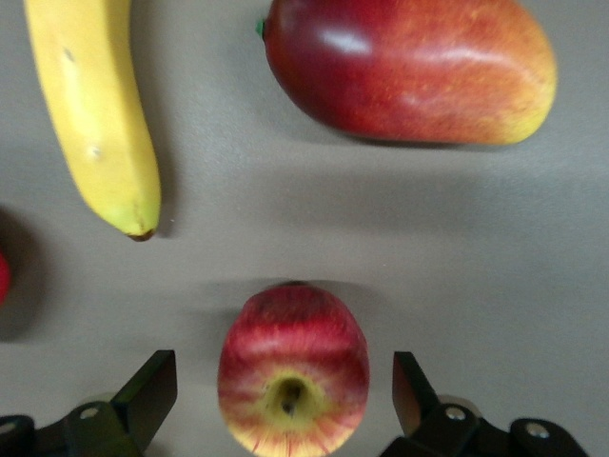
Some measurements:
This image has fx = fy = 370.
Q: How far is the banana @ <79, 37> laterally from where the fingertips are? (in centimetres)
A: left: 8.1 centimetres
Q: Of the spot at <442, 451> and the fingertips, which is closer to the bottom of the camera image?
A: the spot at <442, 451>
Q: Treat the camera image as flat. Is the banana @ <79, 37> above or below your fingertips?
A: above
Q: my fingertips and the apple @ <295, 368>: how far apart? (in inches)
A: about 1.0 inches
